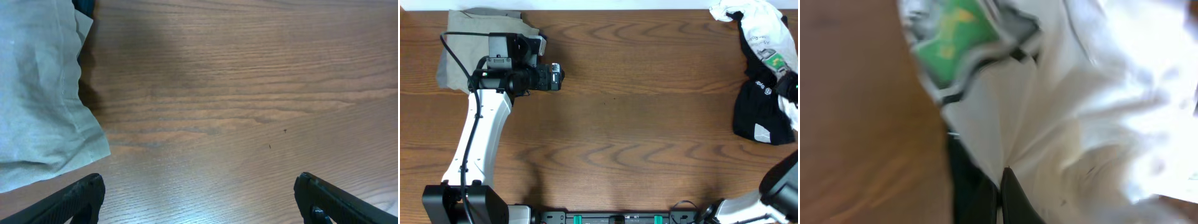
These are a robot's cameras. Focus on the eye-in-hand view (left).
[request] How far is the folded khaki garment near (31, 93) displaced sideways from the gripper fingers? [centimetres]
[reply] Left by 14.4 cm
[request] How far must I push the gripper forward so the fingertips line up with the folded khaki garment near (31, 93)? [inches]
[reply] 3.5 in
